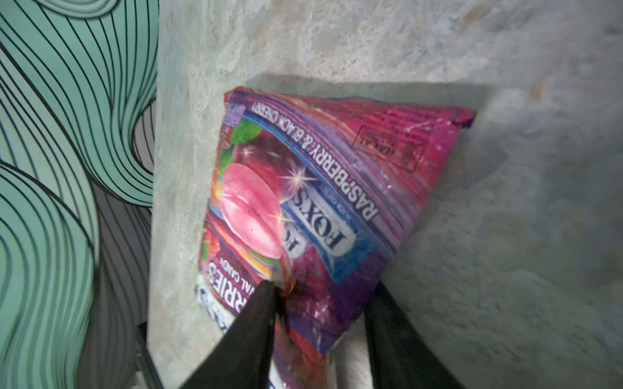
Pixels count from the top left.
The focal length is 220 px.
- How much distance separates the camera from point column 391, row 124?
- 8.5 centimeters
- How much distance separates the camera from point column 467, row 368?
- 7.0 centimeters
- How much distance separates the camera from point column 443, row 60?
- 7.6 centimeters
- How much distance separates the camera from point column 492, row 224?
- 6.7 centimeters
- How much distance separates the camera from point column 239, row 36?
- 15.3 centimeters
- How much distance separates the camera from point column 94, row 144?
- 29.4 centimeters
